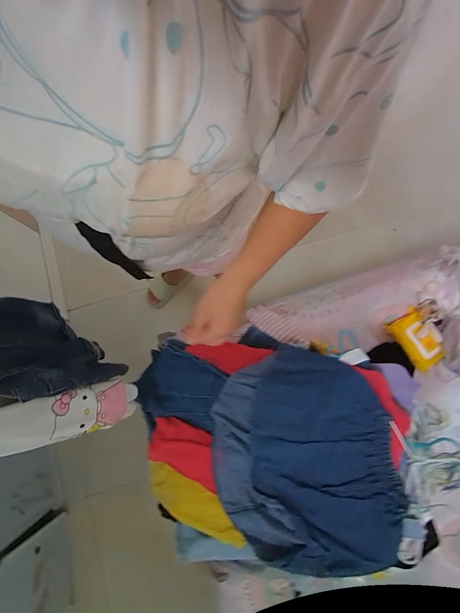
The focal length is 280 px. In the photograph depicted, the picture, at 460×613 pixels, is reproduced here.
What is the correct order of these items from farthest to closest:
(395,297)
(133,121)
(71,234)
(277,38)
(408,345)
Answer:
(395,297)
(408,345)
(71,234)
(133,121)
(277,38)

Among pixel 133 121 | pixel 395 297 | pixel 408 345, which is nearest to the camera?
pixel 133 121

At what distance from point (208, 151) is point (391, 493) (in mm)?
563

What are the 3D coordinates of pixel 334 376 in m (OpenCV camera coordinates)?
(0.202, 0.134, 0.540)

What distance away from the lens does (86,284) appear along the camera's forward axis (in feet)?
4.493

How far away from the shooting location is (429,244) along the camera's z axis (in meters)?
1.164

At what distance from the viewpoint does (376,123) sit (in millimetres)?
235

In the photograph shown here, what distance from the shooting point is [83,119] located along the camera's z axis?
196 mm

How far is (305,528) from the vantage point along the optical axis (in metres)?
0.466

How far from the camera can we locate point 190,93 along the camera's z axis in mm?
177

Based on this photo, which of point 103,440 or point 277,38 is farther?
point 103,440

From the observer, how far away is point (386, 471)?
0.472m

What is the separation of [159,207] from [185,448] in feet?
1.622

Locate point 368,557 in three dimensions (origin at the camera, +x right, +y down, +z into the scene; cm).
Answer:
(22.2, 40.2, 44.7)

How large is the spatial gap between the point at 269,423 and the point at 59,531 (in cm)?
109.3

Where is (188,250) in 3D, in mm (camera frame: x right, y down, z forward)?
(-69, -94, 469)

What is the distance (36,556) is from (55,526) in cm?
9.7

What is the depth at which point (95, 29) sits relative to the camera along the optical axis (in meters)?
0.158

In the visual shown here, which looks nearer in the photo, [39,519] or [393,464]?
[393,464]

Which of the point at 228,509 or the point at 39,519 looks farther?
the point at 39,519

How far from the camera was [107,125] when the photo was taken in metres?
0.195

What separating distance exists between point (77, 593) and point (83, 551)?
0.127 meters

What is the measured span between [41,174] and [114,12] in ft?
0.413
